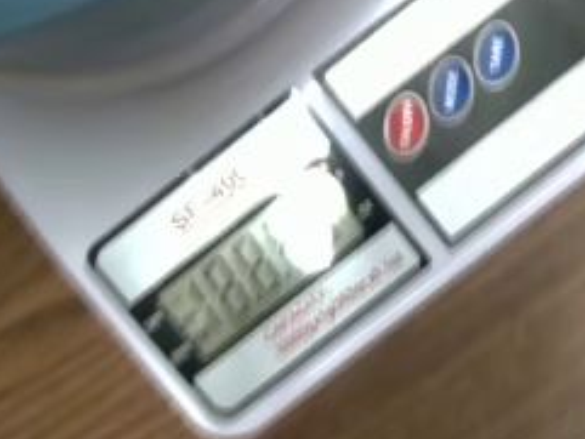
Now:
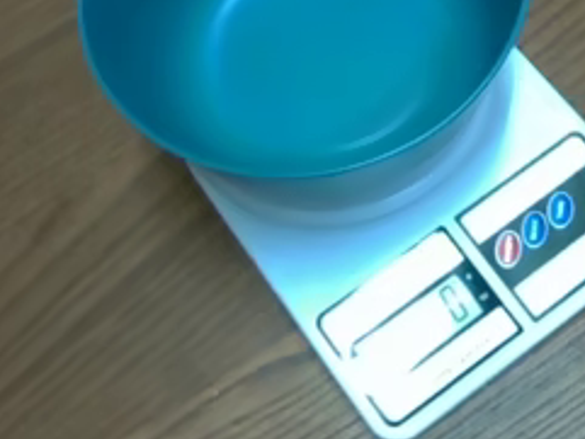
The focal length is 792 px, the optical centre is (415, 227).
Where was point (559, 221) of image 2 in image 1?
[494, 75]
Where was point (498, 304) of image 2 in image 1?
[390, 219]
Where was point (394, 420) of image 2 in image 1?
[224, 407]
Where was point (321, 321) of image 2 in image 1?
[97, 256]
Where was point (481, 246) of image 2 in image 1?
[361, 121]
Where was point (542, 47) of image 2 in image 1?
out of view
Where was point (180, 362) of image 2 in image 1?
out of view
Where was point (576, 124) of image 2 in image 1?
out of view
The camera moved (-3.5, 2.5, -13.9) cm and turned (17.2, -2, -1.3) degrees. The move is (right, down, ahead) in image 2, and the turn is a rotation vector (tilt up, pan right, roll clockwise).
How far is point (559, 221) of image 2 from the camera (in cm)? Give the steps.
Match in image 1: (494, 75)
Lens distortion: small
Corrected for the turn = (494, 75) rotated by (-17.2, 2, 1.3) degrees = (522, 317)
Parallax in y = 317 − 221 = 96 px
Pixels from centre = 317 − 227 = 90 px
Depth = (focal length × move down − pixels from centre × move ahead) ÷ parallax = (792 × 2.5 − 90 × (-13.9)) ÷ 96 = (1980 − (-1251)) ÷ 96 = 3231 ÷ 96 = 33.7 cm
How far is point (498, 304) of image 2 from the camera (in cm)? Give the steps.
Match in image 1: (390, 219)
Lens distortion: small
Corrected for the turn = (390, 219) rotated by (-17.2, 2, 1.3) degrees = (415, 463)
Parallax in y = 463 − 304 = 159 px
Pixels from centre = 463 − 227 = 236 px
Depth = (focal length × move down − pixels from centre × move ahead) ÷ parallax = (792 × 2.5 − 236 × (-13.9)) ÷ 159 = (1980 − (-3280.4)) ÷ 159 = 5260.4 ÷ 159 = 33.1 cm
